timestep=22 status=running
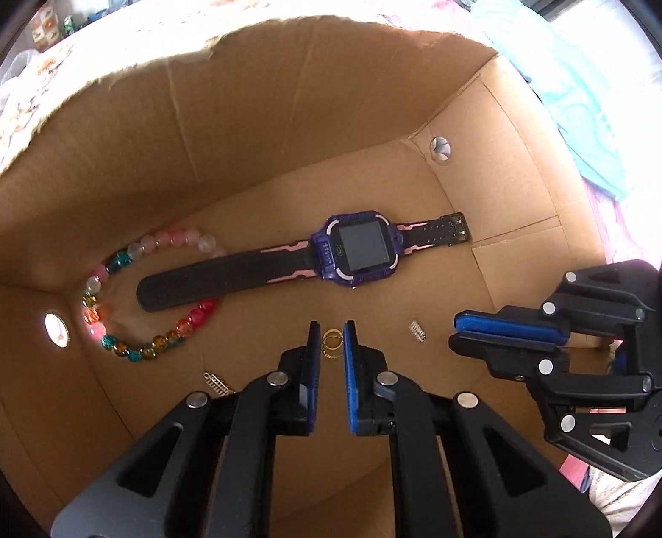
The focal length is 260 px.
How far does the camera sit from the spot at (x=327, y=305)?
0.153 m

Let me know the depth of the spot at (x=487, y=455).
0.044 m

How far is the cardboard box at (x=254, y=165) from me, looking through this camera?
0.125 m

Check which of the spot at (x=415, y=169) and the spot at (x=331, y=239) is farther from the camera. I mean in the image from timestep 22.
the spot at (x=415, y=169)

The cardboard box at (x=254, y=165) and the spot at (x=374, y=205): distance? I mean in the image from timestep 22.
0.086 m

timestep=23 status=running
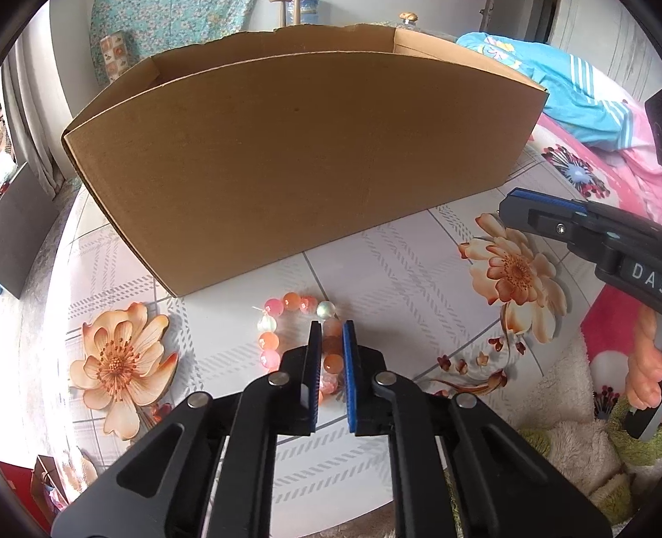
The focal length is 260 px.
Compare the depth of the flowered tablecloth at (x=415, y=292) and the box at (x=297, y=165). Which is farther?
the flowered tablecloth

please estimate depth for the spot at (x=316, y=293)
0.145 m

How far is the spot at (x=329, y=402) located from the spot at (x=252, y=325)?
0.057 m

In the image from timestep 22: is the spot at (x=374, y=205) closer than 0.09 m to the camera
no

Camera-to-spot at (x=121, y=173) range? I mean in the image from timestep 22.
0.067 m

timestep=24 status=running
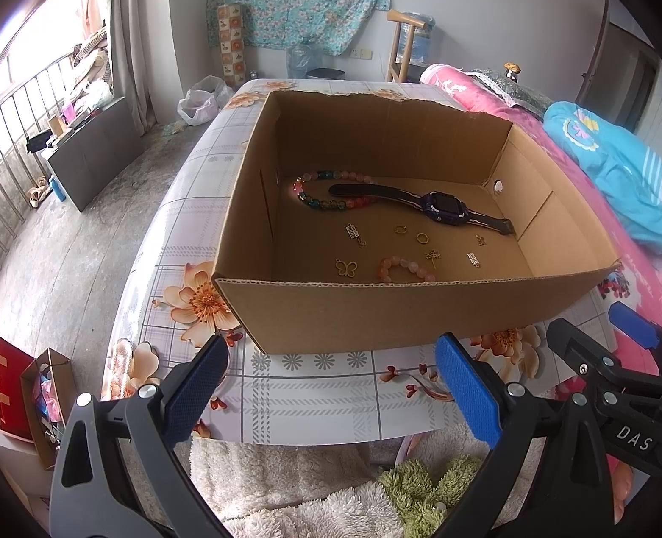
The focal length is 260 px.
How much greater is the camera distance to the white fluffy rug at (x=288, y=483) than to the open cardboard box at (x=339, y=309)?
0.048 m

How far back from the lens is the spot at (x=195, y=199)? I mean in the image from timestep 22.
0.122 m

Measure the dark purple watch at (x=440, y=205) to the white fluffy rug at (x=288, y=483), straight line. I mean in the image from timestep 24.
0.321 m

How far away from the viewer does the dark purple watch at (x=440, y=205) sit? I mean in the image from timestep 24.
0.269 m

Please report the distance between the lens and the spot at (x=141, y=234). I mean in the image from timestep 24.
0.837 m

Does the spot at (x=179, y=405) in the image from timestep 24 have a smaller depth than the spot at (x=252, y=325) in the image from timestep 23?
yes

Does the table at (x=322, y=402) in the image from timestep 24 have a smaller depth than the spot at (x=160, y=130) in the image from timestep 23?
no

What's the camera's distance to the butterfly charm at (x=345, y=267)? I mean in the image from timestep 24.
0.235 m

